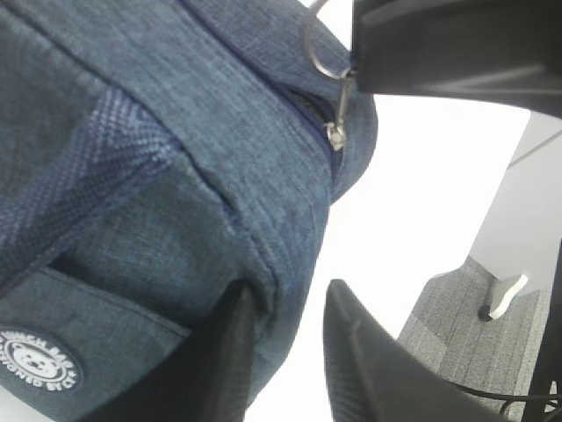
<question>Is the spot at pixel x=457, y=306 at a shallower depth than the spot at pixel x=281, y=282?
a) Yes b) No</question>
<answer>b</answer>
<question>Which of the spot at pixel x=359, y=213 or the spot at pixel x=445, y=340 is the shorter distance from the camera?
a) the spot at pixel x=445, y=340 b) the spot at pixel x=359, y=213</question>
<answer>b</answer>
<question>Check whether the distance from the camera to the spot at pixel x=514, y=290 is below 300 cm.
a) No b) Yes</question>
<answer>b</answer>
<question>Which of these two is further from the camera: the spot at pixel x=206, y=397, the spot at pixel x=398, y=151?
a) the spot at pixel x=398, y=151 b) the spot at pixel x=206, y=397</question>
<answer>a</answer>
